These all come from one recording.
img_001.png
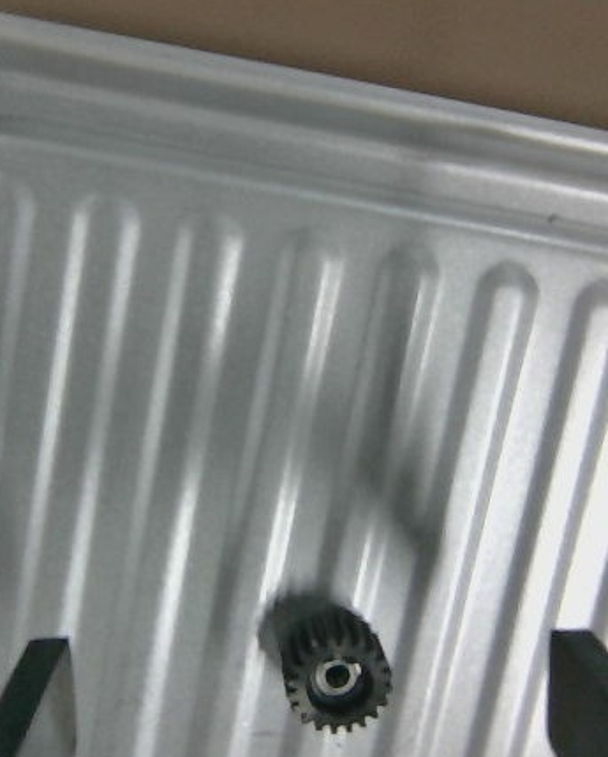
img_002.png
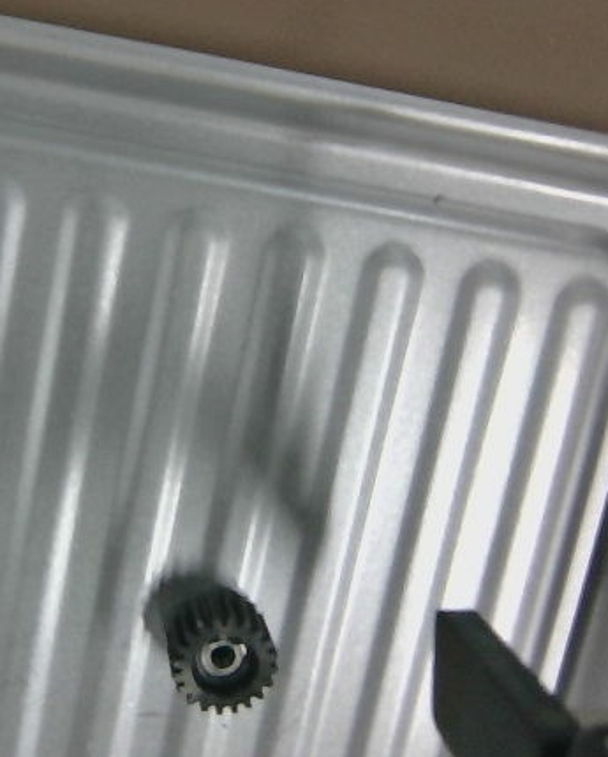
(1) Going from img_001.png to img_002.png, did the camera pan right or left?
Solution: right
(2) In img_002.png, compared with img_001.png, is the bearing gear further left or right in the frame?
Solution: left
